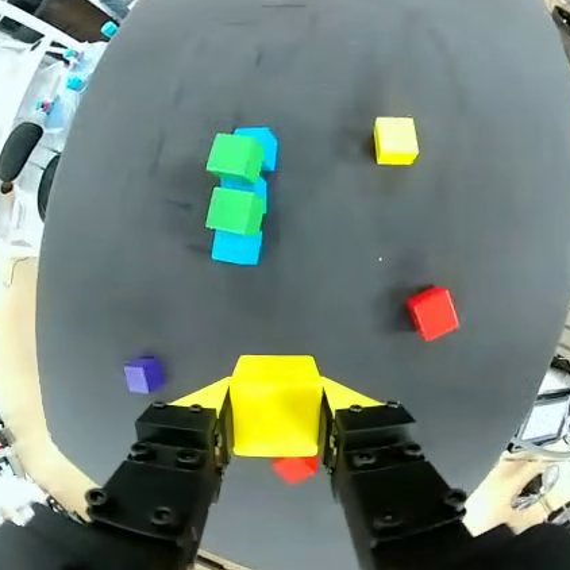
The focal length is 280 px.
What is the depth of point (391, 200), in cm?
21.5
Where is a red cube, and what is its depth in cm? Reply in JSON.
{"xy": [431, 307], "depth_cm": 18.3}
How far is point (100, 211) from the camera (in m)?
0.29
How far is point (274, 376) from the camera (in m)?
0.10
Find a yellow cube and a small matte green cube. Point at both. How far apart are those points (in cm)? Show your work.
Yellow cube: at (395, 138), depth: about 18.2 cm
Small matte green cube: at (237, 210), depth: about 18.8 cm
Offset in the image plane: about 12.9 cm
Depth offset = 18.8 - 18.2 = 0.6 cm
Total distance = sqrt(offset in the image plane^2 + depth offset^2) = sqrt(12.9^2 + 0.6^2) = 12.9 cm
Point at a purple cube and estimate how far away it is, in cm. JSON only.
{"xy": [143, 372], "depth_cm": 25.4}
